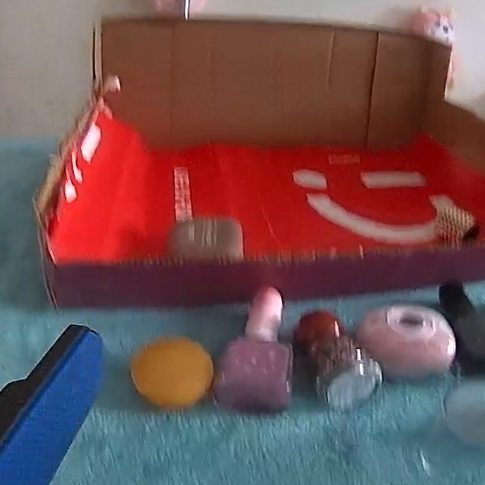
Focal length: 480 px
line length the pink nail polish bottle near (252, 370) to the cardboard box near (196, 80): 328mm
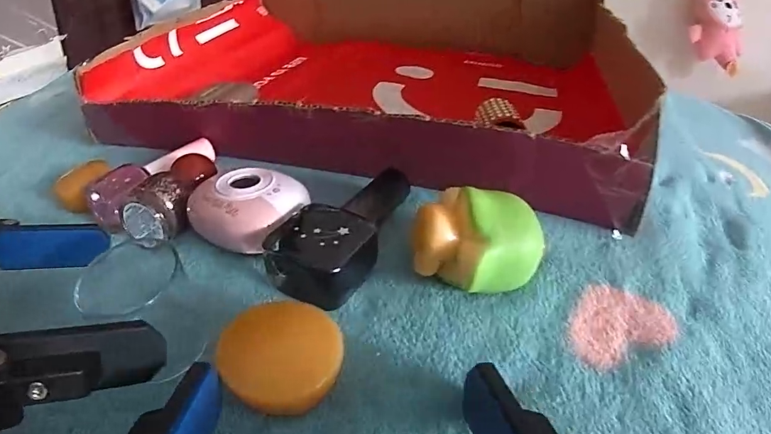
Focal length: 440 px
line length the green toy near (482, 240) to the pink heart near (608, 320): 59mm
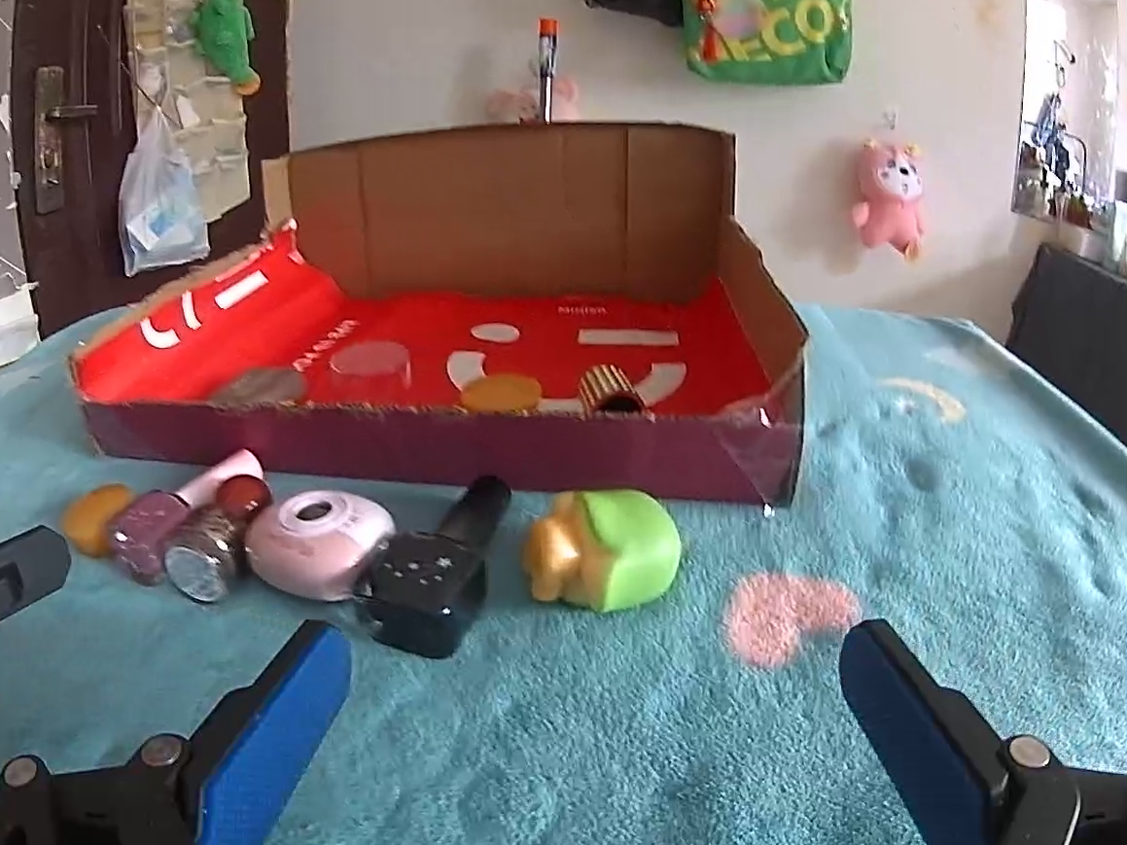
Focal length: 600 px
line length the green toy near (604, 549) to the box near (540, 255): 324mm
